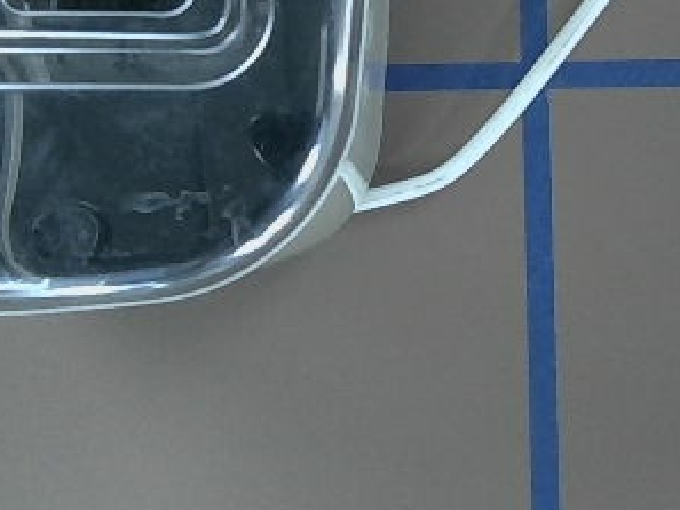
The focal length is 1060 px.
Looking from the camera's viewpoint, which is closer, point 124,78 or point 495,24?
point 124,78

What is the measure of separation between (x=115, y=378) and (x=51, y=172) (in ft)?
0.67

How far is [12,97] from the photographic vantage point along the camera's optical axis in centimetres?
21.0

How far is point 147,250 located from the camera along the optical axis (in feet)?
0.69

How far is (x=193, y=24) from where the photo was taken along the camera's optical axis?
8.19 inches

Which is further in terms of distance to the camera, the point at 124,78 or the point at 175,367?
the point at 175,367

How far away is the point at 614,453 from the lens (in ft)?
1.27

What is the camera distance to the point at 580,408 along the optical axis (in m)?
0.39

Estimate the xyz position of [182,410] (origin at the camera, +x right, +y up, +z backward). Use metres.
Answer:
(-0.057, -0.056, -0.400)

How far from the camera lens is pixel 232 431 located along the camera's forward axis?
0.40m

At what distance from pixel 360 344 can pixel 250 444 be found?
0.177 feet

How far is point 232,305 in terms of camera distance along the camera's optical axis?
39.7 centimetres

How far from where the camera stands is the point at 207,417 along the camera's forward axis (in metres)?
0.40

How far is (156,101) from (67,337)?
21.3 cm

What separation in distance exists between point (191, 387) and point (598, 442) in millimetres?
149

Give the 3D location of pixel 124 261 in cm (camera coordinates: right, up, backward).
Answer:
(-4.2, -0.1, -21.2)

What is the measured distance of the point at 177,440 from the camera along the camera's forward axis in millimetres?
401

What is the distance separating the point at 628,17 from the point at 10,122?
248 mm

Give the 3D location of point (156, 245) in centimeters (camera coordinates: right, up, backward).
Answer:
(-3.5, 0.2, -21.1)

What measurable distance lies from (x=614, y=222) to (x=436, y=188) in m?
0.07
